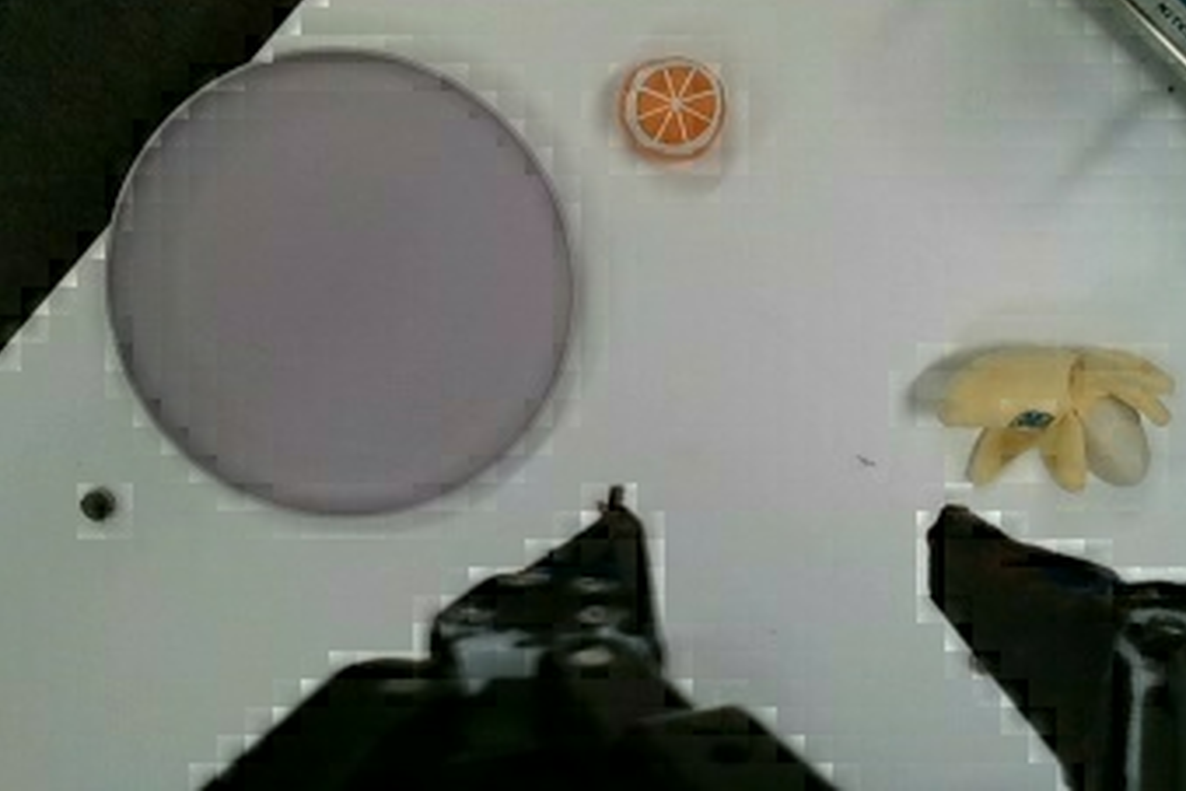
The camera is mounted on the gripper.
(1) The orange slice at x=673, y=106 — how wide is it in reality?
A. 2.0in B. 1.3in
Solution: A
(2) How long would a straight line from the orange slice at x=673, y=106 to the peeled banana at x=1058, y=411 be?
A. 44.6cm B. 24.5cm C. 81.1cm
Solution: B
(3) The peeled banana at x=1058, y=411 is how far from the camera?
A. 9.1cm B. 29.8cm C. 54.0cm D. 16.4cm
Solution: C
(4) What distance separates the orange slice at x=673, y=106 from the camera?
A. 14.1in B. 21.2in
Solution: B
